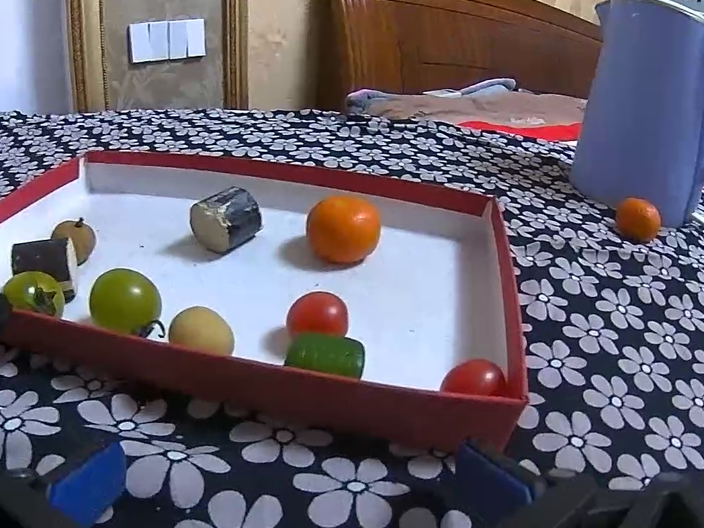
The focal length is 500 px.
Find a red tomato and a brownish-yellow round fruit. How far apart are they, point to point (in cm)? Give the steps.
Red tomato: at (318, 312), depth ≈ 21.9 cm
Brownish-yellow round fruit: at (198, 327), depth ≈ 20.9 cm
Gap in the image plane ≈ 5.1 cm
Depth gap = 21.9 − 20.9 = 1.0 cm
Straight-line distance = √(gap in the image plane² + depth gap²) = √(5.1² + 1.0²) = 5.2 cm
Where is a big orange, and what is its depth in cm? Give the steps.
Pixel: (344, 224)
Edges: (306, 230), (380, 230)
Size in the image = 380 − 306 = 74 px
Real size ≈ 4.2 cm
Depth = focal length × real size / size in the image = 500 × 4.2 / 74 = 28.4 cm
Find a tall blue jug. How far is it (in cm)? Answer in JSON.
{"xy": [646, 129], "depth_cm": 37.4}
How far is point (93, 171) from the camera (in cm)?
37.3
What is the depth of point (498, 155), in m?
0.53
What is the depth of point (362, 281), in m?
0.28
